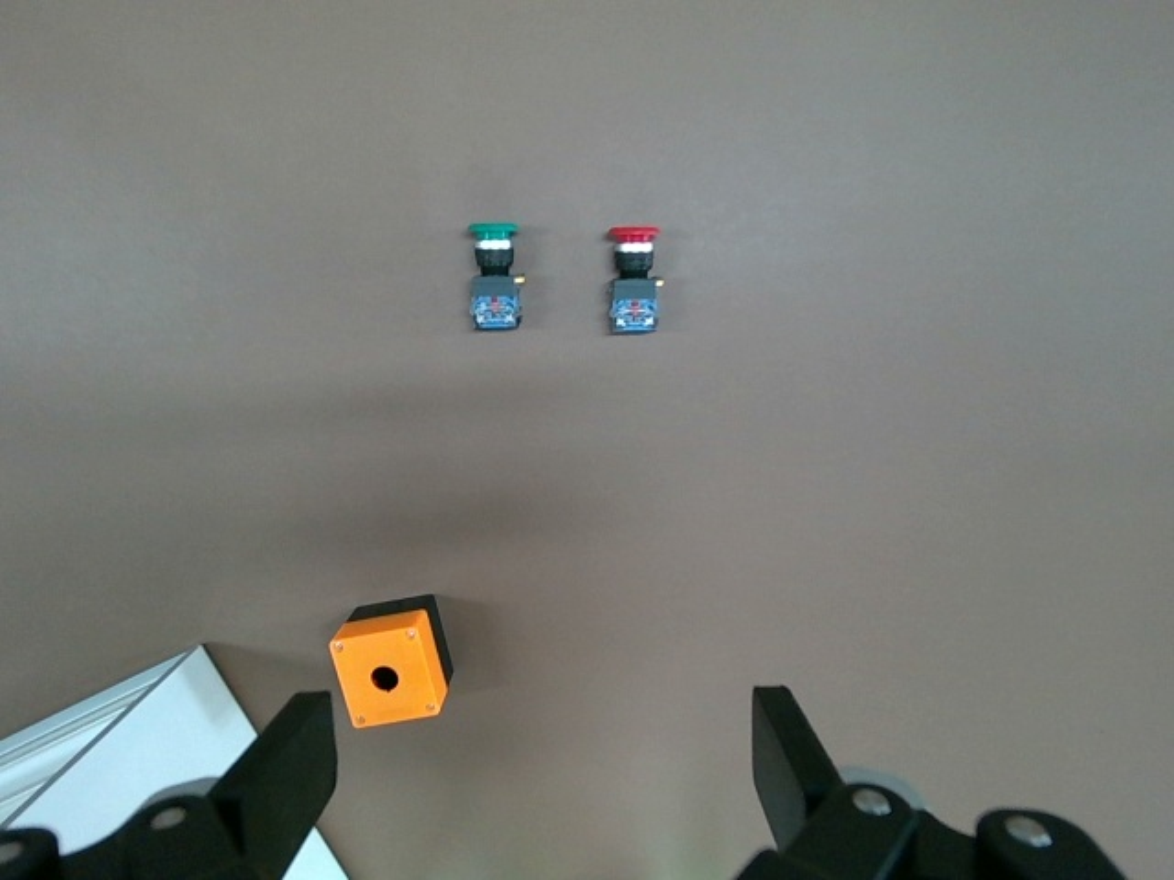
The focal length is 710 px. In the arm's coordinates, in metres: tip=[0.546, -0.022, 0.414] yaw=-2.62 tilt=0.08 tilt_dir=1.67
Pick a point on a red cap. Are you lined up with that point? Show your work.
Red cap: pixel (626, 233)
Going straight down, the gripper lands at: (590, 417)
Error right in the picture ≈ 0.029 m
Error up in the picture ≈ 0.141 m
Picture right, in the arm's axes = (cos(yaw), sin(yaw)) = (cos(-2.62), sin(-2.62)) = (-0.867, -0.498)
Picture up, in the arm's axes = (-sin(yaw), cos(yaw)) = (0.498, -0.867)
Move = error right × picture right + error up × picture up = 0.029 × (-0.867, -0.498) + 0.141 × (0.498, -0.867) = (0.045, -0.137) m
Goal = tip + move = (0.546, -0.022) + (0.045, -0.137) = (0.591, -0.159) m
Length of the move = √(0.045² + (-0.137)²) = 0.144 m
Lined up (within 0.02 m)? 0.144 ≥ 0.02, so no
